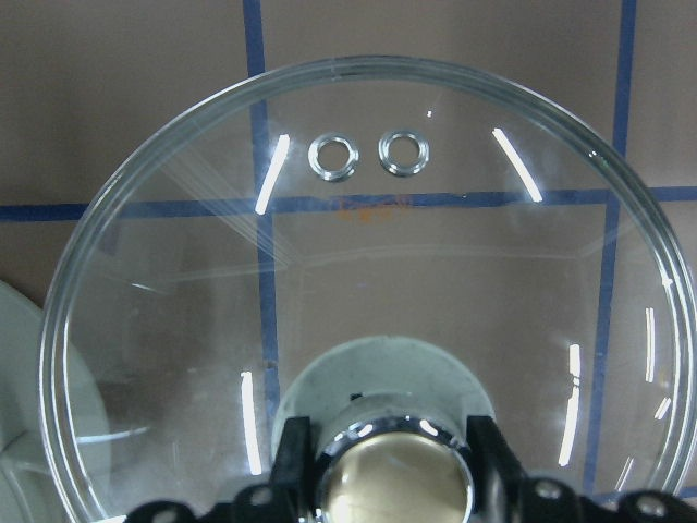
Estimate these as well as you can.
<question>Kindly provide the distance between the spot at (231,385) and the spot at (32,141).
Options: 14.0in | 7.4in</question>
<answer>7.4in</answer>
<question>Camera distance of the spot at (583,53)?
Options: 12.3in | 6.8in</question>
<answer>12.3in</answer>
<question>Which of the spot at (622,116) and the spot at (456,436) is at the front, depth-wise?
Options: the spot at (622,116) | the spot at (456,436)</question>
<answer>the spot at (456,436)</answer>
<question>How far away from the viewer does the spot at (157,233) sit?
Options: 37.3in | 12.0in | 65.8in | 21.1in</question>
<answer>12.0in</answer>
